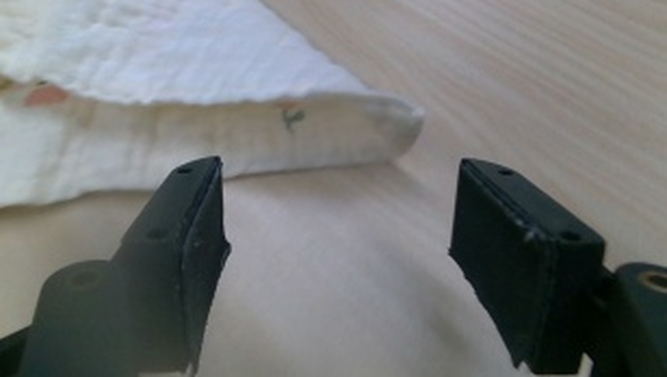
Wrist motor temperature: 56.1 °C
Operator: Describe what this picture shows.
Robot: Two black gripper fingers are held open over a pale surface, with a folded whitish fabric lying in front of them.
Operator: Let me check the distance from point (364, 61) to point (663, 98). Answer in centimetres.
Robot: roughly 10.0 cm
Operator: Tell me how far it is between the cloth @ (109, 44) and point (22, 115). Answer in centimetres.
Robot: Somewhere around 5.2 cm.
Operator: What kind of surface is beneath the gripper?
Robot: It is a light-coloured surface with a wood grain pattern.
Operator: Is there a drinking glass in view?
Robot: No, there isn't.
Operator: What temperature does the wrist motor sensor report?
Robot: The wrist motor sensor reports 56.1 °C.
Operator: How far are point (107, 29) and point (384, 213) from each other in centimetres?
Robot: It comes to 11.9 cm.
